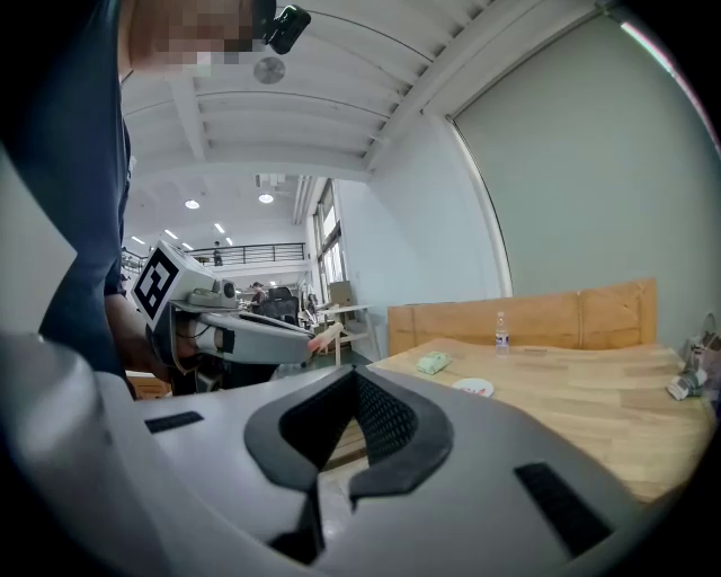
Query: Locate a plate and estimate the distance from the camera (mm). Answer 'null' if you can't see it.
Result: [473, 387], 522 millimeters
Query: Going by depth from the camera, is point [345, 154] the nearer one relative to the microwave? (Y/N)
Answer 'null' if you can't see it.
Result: null
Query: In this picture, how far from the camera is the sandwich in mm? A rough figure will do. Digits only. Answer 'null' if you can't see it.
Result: null
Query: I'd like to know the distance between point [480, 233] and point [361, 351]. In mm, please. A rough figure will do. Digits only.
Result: 2185
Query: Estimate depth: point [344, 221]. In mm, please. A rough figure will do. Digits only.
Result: 3170
